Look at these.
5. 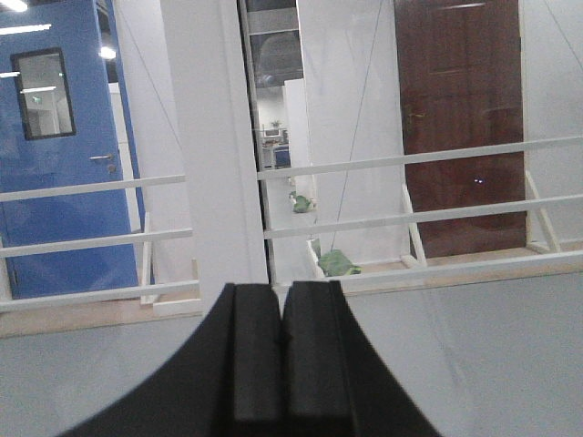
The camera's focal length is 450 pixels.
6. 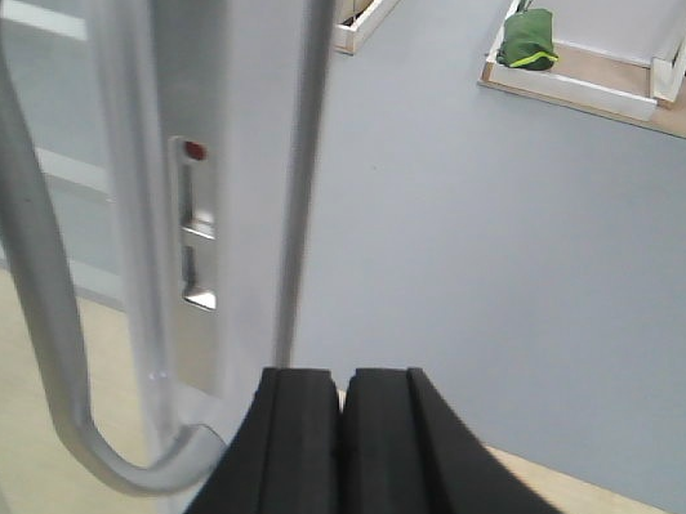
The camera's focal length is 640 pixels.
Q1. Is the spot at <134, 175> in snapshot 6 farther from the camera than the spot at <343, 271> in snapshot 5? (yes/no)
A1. No

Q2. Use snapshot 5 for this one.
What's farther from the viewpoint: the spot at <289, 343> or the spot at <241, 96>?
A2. The spot at <241, 96>

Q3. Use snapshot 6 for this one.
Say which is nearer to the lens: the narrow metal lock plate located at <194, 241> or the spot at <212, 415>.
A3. The narrow metal lock plate located at <194, 241>

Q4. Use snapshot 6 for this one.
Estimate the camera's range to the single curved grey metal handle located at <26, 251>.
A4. 9.5in

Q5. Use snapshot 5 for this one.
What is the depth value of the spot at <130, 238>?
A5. 25.0in

